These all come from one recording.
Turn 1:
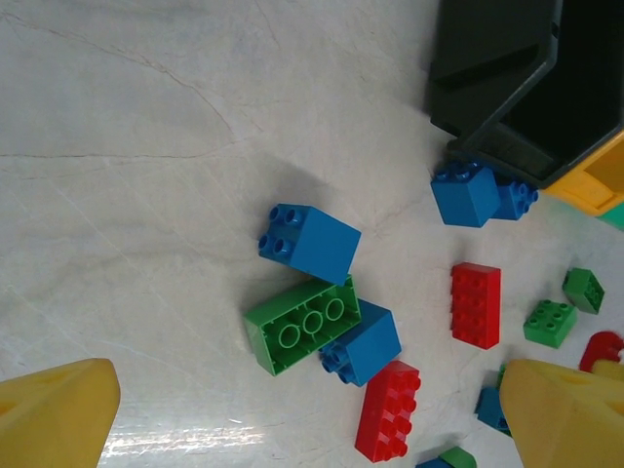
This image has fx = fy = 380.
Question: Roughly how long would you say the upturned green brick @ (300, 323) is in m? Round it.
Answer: 0.07 m

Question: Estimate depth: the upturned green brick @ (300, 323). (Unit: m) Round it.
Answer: 0.21 m

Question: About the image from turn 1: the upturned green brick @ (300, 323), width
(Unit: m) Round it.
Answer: 0.04 m

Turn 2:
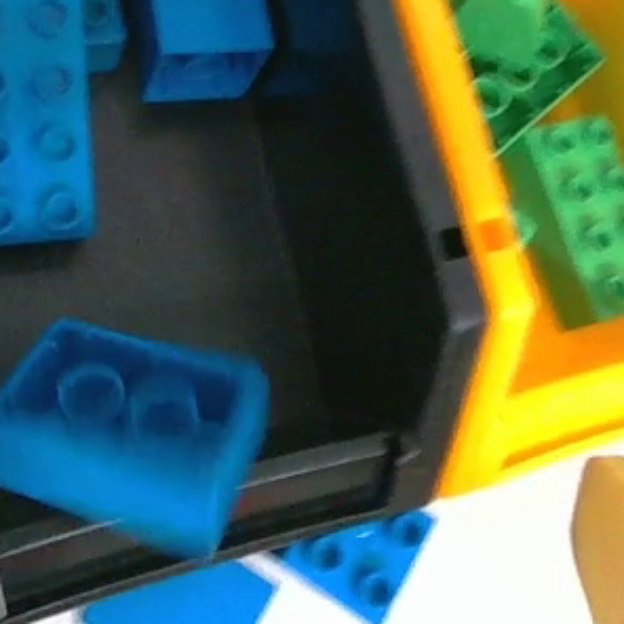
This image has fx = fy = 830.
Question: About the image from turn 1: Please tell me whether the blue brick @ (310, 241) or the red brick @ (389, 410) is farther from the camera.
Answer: the red brick

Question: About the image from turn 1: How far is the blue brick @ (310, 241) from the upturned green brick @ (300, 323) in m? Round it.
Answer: 0.05 m

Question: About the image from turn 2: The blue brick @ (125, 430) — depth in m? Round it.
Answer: 0.15 m

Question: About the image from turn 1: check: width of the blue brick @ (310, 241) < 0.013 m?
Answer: no

